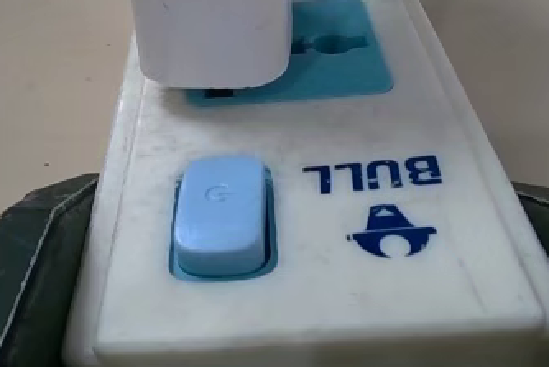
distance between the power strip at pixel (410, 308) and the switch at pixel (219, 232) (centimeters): 2.2
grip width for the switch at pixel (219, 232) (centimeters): 1.1
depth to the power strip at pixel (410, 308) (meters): 0.066
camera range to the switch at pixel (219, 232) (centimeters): 7.1
